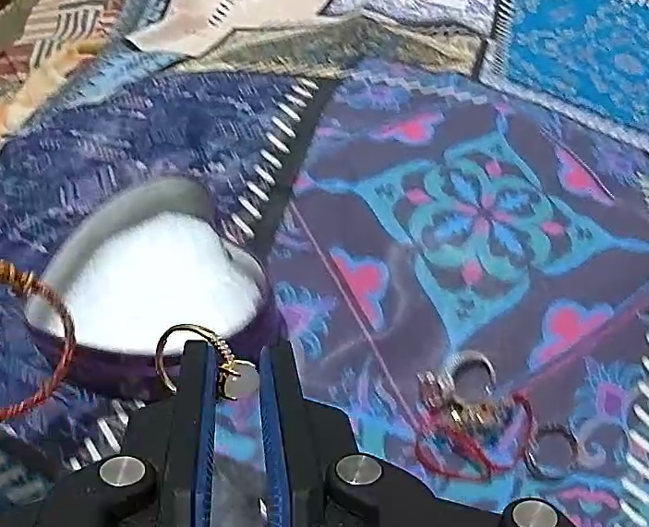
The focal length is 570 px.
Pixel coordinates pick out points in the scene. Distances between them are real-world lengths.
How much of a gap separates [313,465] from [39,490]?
0.500ft

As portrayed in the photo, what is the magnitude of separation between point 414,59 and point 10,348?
30.8 centimetres

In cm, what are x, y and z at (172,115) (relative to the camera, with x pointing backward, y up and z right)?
(-32.0, 8.7, -8.9)

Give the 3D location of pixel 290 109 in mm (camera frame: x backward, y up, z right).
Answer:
(-303, 84, -18)

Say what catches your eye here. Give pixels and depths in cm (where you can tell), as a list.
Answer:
- small charm [240, 380]
- bed [569, 127]: 31.0 cm
- red cord [472, 418]

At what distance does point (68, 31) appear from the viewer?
0.93 metres

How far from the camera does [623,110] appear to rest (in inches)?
15.56

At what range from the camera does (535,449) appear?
205mm

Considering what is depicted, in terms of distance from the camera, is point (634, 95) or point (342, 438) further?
point (634, 95)

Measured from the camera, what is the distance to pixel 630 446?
200mm

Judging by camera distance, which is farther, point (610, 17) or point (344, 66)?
point (610, 17)

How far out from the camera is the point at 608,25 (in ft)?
1.62

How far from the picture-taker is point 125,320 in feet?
0.72

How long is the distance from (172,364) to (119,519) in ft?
0.43

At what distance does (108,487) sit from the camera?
73mm

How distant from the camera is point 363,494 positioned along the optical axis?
7.9 centimetres

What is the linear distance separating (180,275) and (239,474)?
0.284ft

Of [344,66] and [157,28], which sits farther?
[157,28]
